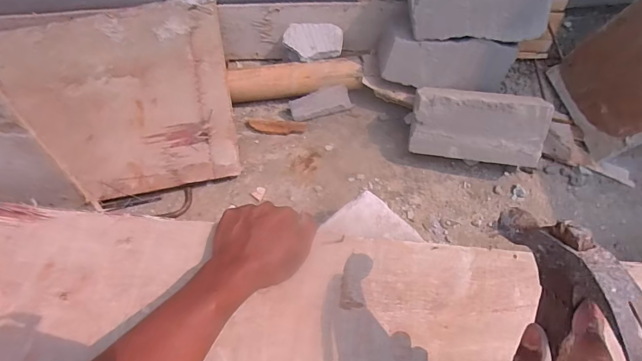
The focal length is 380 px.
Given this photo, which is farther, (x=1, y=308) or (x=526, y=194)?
(x=526, y=194)

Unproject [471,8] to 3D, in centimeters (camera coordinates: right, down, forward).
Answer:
(22.4, -25.7, 57.3)

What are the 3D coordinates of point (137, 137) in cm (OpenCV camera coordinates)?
(-30.5, -7.1, 63.8)

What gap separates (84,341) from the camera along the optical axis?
17.09 inches

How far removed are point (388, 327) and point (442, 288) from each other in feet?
0.270

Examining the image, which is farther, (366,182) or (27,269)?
(366,182)

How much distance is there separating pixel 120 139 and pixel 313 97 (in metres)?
0.333

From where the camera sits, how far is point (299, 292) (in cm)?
46.2

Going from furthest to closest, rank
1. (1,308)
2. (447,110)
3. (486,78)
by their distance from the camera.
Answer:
(486,78), (447,110), (1,308)

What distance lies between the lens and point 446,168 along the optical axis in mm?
668

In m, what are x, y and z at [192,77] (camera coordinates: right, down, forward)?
(-0.216, -0.174, 0.644)

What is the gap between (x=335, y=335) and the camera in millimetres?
452

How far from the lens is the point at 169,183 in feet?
2.045

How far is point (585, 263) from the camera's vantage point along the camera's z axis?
245mm

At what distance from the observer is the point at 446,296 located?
18.51 inches

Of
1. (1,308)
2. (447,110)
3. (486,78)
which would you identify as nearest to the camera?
(1,308)

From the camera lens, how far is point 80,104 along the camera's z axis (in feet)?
2.109

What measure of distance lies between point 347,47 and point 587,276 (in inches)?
23.18

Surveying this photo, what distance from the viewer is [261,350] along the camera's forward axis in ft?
1.449

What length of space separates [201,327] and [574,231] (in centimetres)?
30.8

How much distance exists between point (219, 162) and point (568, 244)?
1.652 ft

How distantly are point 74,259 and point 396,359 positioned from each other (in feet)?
1.300
